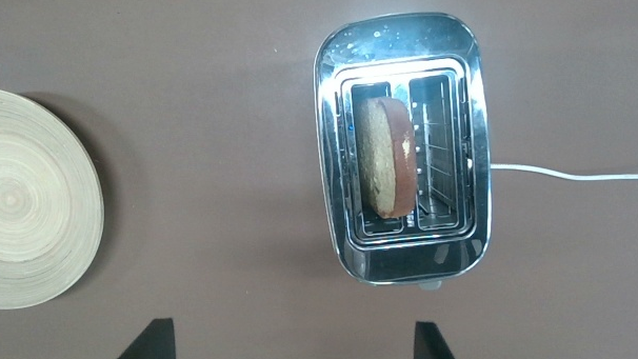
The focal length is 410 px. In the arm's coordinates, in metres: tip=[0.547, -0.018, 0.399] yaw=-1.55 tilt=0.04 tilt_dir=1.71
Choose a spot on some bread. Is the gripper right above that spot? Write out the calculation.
Bread: at (384, 131)
Where the gripper would land: (327, 190)
Gap right in the image ≈ 0.054 m
Gap up in the image ≈ 0.080 m
Image right, in the arm's axes = (cos(yaw), sin(yaw)) = (cos(-1.55), sin(-1.55)) = (0.021, -1.000)
Image up, in the arm's axes = (-sin(yaw), cos(yaw)) = (1.000, 0.021)
Move = gap right · image right + gap up · image up = 0.054 · (0.021, -1.000) + 0.080 · (1.000, 0.021) = (0.081, -0.052) m
Target = tip + move = (0.547, -0.018) + (0.081, -0.052) = (0.628, -0.070) m
Length of the move = √(0.081² + (-0.052)²) = 0.096 m
Lined up (within 0.02 m)? 0.096 ≥ 0.02, so no
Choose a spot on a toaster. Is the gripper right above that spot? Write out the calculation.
Toaster: at (413, 59)
Where the gripper would land: (327, 190)
Gap right in the image ≈ 0.082 m
Gap up in the image ≈ 0.142 m
Image right, in the arm's axes = (cos(yaw), sin(yaw)) = (cos(-1.55), sin(-1.55)) = (0.021, -1.000)
Image up, in the arm's axes = (-sin(yaw), cos(yaw)) = (1.000, 0.021)
Move = gap right · image right + gap up · image up = 0.082 · (0.021, -1.000) + 0.142 · (1.000, 0.021) = (0.144, -0.079) m
Target = tip + move = (0.547, -0.018) + (0.144, -0.079) = (0.691, -0.097) m
Length of the move = √(0.144² + (-0.079)²) = 0.164 m
Lined up (within 0.02 m)? 0.164 ≥ 0.02, so no
